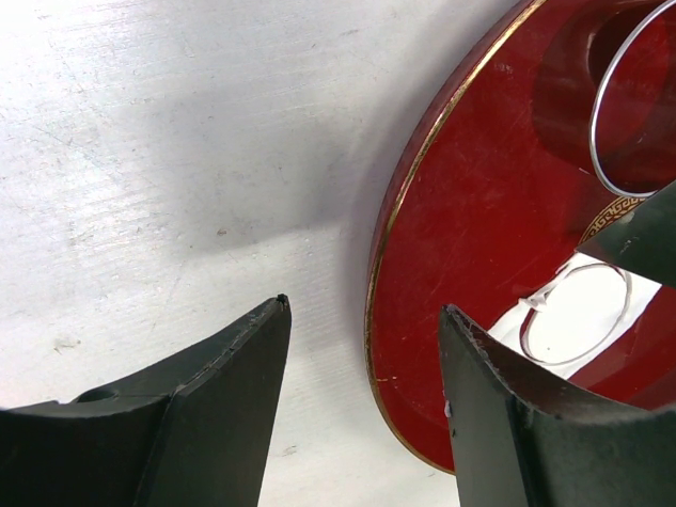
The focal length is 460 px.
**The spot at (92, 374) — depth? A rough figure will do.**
Roughly 19 cm from the viewpoint.

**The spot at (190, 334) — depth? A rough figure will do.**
Roughly 19 cm from the viewpoint.

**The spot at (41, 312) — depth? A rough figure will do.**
Roughly 17 cm from the viewpoint.

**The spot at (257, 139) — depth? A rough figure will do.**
Roughly 16 cm from the viewpoint.

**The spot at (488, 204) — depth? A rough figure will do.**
Roughly 19 cm from the viewpoint.

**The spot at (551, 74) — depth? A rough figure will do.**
Roughly 17 cm from the viewpoint.

